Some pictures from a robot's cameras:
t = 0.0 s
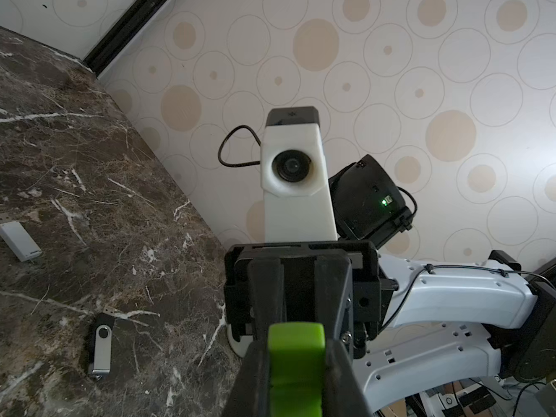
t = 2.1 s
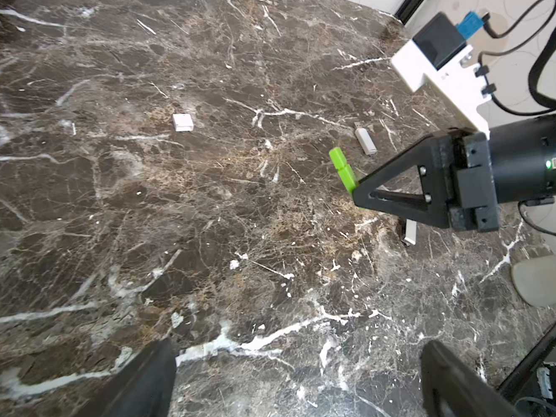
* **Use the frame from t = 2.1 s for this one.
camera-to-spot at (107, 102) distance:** 28.7 cm.
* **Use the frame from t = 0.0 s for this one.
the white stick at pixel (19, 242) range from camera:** 30.8 cm.
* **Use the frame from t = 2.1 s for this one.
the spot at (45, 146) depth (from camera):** 24.8 cm.
